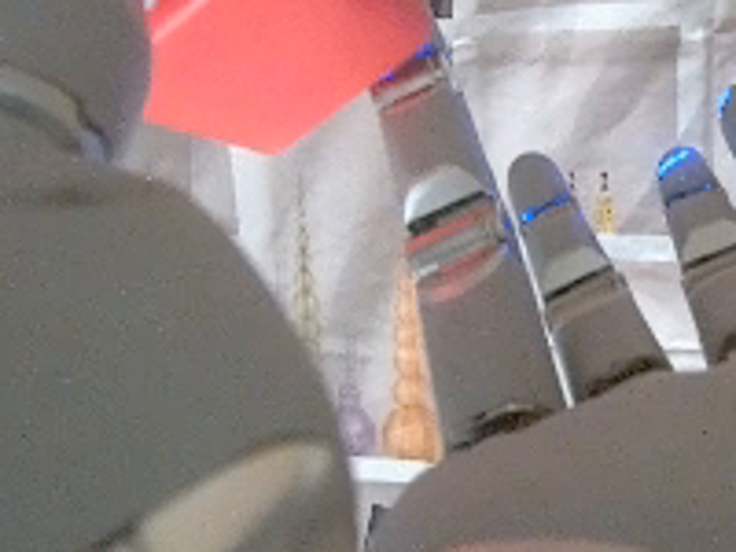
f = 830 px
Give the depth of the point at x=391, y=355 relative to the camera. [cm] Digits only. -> 66.6
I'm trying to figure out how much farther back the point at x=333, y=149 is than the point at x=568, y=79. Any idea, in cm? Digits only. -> 12.9
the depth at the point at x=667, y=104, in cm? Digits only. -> 51.7
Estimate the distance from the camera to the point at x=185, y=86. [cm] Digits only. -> 14.0
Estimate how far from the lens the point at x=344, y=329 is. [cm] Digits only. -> 69.6
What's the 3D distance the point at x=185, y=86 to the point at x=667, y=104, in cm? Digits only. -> 44.6
